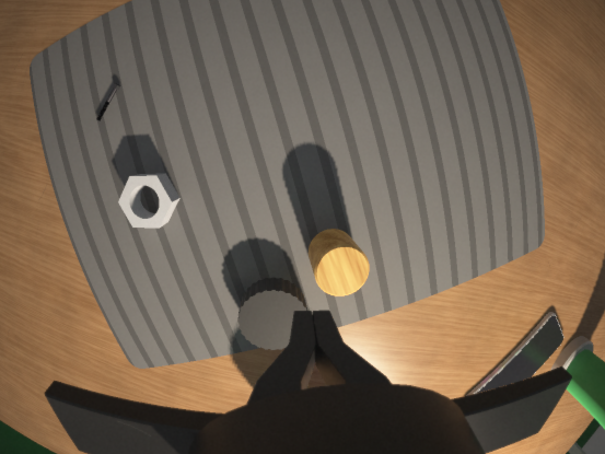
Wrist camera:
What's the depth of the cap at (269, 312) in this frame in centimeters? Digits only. 23.1
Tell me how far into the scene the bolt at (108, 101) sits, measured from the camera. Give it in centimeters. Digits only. 19.9
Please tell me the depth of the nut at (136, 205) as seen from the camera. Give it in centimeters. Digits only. 21.6
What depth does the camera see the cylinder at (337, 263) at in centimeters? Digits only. 20.4
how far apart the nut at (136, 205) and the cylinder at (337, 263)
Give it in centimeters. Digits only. 15.6
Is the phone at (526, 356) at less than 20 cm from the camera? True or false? False.
